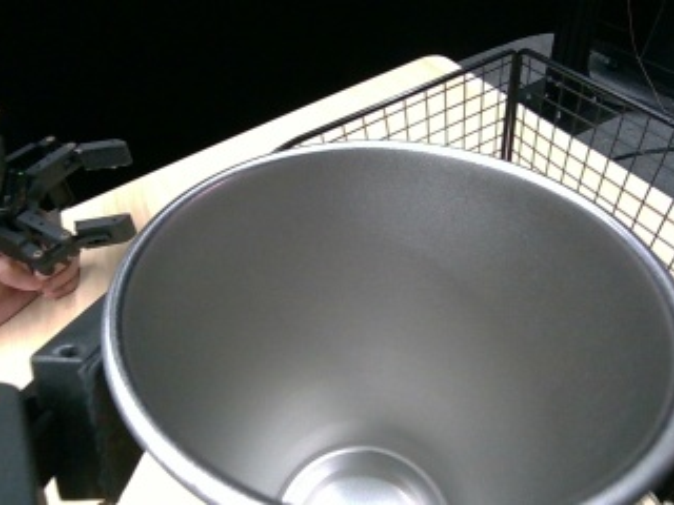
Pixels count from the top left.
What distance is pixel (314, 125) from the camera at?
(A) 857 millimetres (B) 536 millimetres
B

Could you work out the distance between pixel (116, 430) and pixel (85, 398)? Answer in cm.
1.0 centimetres

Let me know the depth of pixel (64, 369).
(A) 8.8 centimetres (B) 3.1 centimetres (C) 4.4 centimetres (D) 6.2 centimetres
D

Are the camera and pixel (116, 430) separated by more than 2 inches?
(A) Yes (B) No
A

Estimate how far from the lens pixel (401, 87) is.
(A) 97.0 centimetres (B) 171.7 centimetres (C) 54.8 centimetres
C

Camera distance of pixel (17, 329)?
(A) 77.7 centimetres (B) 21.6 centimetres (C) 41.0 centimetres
C

